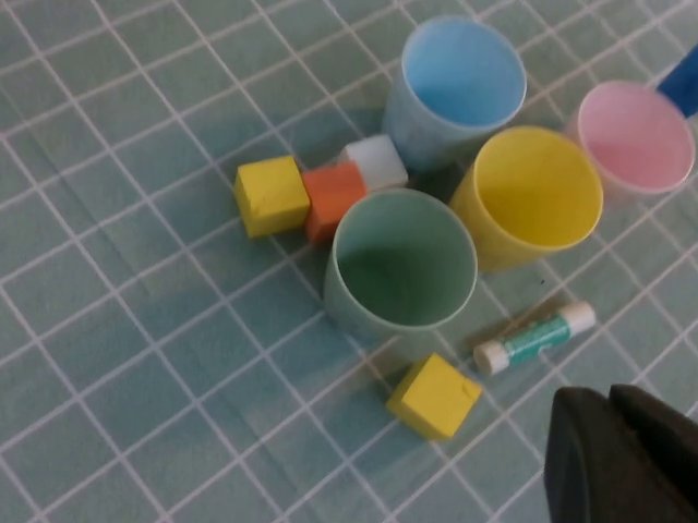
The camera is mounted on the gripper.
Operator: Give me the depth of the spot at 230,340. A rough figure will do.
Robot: about 15 inches
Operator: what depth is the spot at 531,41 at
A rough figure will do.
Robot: about 20 inches
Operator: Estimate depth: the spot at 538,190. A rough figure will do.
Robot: about 16 inches
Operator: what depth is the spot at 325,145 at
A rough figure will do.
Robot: about 17 inches
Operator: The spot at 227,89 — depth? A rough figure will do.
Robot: about 17 inches
